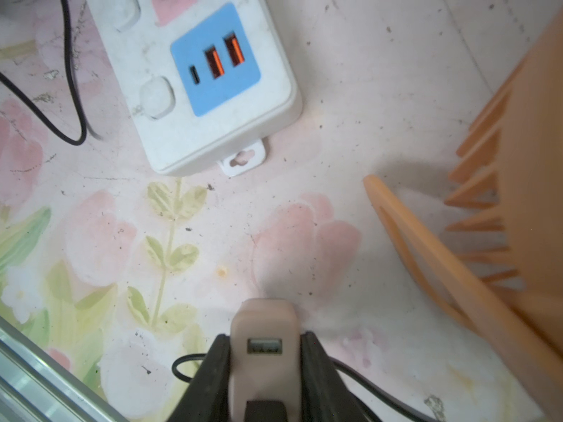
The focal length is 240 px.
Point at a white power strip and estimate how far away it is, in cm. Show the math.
Position in the image: (202, 70)
Edges: (126, 101), (280, 41)
Apparent span = sqrt((280 - 126)^2 + (101 - 41)^2) = 165 px
True span ≈ 7.8 cm
Depth = focal length * true span / apparent span = 240 * 7.8 / 165 = 11.3 cm
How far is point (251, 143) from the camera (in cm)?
12.5
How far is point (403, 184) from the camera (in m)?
0.117
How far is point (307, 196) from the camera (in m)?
0.129
